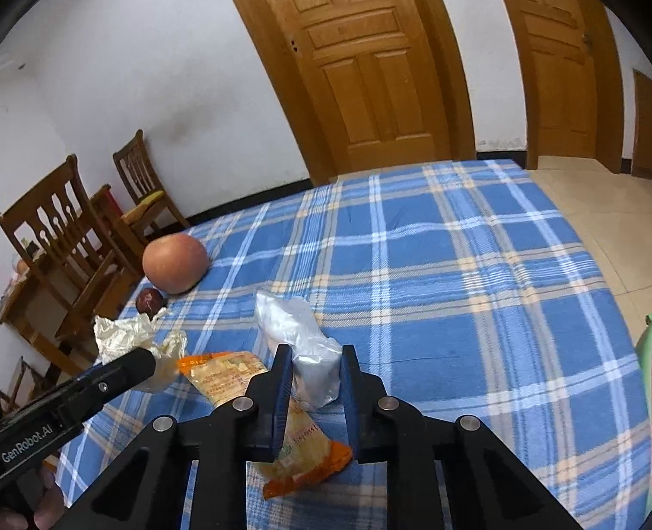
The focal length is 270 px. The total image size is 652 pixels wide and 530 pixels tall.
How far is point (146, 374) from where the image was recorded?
11.2cm

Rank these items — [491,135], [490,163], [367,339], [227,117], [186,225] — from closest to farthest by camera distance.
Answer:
[367,339]
[490,163]
[491,135]
[227,117]
[186,225]

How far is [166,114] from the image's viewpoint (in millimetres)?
1251

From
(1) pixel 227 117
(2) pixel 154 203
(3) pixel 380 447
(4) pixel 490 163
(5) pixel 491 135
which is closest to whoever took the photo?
(3) pixel 380 447

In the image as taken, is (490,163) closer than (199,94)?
Yes

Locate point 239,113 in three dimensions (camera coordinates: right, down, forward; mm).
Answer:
(-474, -858, 1265)

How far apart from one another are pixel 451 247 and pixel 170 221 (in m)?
2.12

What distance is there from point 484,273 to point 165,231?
2263 millimetres

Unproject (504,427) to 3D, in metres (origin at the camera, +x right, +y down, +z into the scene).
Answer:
(0.090, 0.078, 0.092)

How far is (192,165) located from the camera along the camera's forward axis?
1513 mm

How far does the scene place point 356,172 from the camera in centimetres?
167.0

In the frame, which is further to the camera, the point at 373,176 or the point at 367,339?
the point at 373,176

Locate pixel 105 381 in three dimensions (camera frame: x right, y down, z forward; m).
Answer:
(-0.107, 0.054, 0.087)

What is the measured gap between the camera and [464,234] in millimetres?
196

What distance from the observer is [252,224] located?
0.33 m

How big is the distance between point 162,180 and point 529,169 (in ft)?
7.90

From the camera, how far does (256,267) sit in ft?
0.84

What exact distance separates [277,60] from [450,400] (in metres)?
1.55

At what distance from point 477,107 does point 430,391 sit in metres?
1.47

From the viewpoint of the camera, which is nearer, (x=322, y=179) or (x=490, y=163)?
(x=490, y=163)

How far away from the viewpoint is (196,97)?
118.8cm

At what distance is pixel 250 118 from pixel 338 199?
130.8 centimetres

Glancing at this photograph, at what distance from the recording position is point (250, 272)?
0.25m
